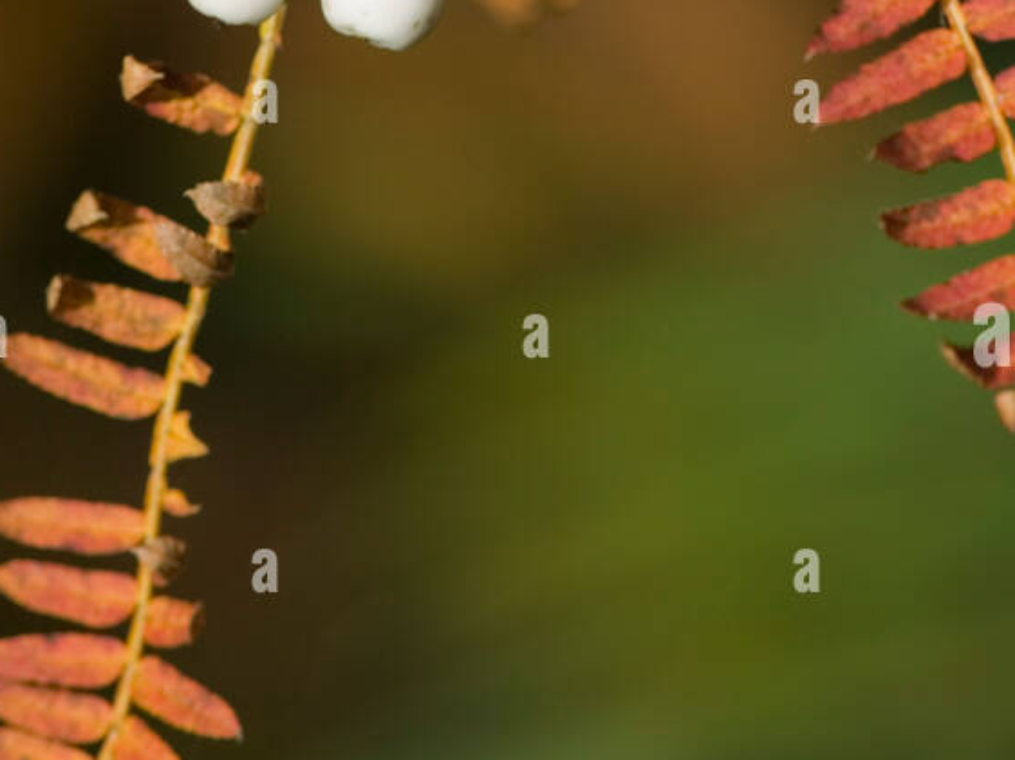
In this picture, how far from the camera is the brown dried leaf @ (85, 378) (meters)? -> approximately 0.28 m
